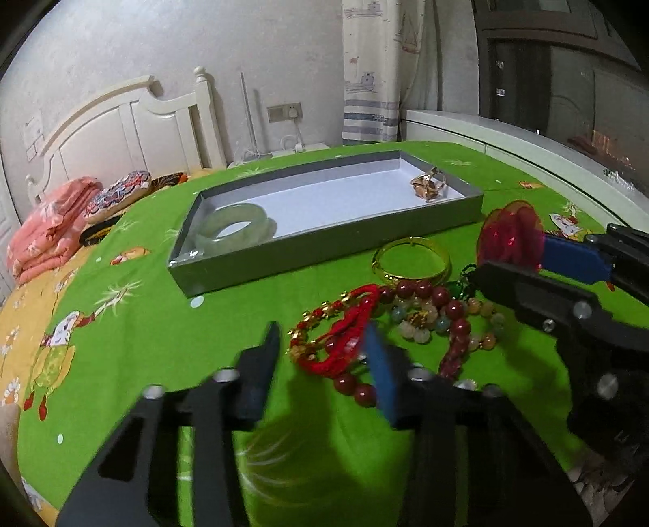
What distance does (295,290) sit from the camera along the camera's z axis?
0.573 ft

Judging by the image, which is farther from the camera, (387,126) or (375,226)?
(387,126)

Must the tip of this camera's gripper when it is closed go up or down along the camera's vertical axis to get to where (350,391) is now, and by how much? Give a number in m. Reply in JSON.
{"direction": "down", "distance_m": 0.025}

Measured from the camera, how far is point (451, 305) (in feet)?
0.40

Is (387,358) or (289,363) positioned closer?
(387,358)

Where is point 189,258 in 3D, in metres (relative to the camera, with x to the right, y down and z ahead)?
(-0.097, -0.006, 0.162)

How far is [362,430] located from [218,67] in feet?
4.52

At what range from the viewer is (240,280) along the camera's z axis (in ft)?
0.60

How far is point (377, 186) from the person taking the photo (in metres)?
0.29

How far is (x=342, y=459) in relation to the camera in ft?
0.28

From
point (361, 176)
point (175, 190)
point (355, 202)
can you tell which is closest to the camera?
point (355, 202)

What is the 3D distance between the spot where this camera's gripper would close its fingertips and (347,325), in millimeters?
14

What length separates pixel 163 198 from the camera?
405mm

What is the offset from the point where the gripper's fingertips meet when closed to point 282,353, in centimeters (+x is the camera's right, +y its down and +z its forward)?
(-2.3, 1.5, 0.6)

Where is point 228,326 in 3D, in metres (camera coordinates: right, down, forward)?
(-0.063, 0.040, 0.155)

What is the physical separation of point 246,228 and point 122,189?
93.1 centimetres

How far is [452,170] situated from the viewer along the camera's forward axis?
34.5 centimetres

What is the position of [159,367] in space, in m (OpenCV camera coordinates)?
(-0.108, 0.067, 0.130)

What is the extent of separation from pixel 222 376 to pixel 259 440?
0.176 ft

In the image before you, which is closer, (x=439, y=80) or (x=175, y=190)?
(x=175, y=190)

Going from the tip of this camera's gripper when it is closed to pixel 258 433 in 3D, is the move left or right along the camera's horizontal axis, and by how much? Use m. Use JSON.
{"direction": "left", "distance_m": 0.032}

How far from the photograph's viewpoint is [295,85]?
995 mm

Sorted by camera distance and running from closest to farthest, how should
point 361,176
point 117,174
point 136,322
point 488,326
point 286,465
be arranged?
point 286,465, point 488,326, point 136,322, point 361,176, point 117,174

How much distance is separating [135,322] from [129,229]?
246 mm

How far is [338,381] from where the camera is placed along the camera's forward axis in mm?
110

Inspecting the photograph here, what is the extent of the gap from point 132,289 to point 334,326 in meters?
0.20

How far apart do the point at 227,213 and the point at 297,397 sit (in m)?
0.21
